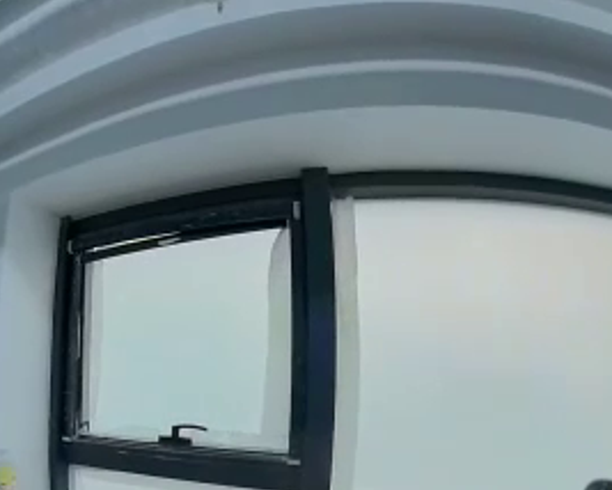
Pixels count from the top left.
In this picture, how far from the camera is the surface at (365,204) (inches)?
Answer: 46.2 in
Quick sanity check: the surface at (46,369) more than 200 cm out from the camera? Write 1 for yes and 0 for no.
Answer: 0
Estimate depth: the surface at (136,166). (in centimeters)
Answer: 99.3 cm
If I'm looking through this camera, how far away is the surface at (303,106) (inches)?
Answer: 36.1 in
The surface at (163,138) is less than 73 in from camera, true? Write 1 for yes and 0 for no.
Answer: 1
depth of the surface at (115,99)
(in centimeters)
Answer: 100.0 cm
